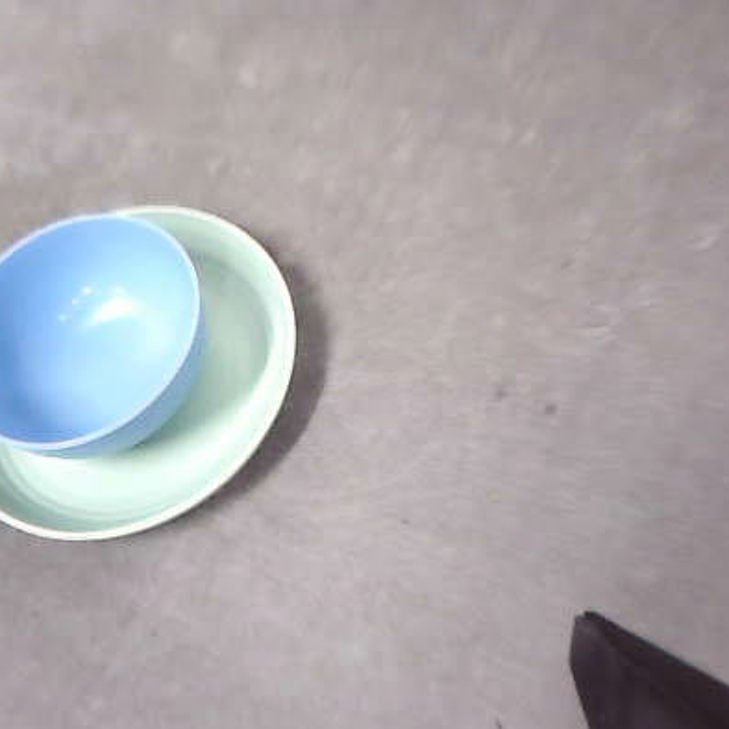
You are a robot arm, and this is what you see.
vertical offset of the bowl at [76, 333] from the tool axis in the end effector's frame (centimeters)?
4.2 cm down
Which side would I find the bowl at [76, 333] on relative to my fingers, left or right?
left
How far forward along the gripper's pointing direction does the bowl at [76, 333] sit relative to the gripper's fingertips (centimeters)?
around 36.0 cm
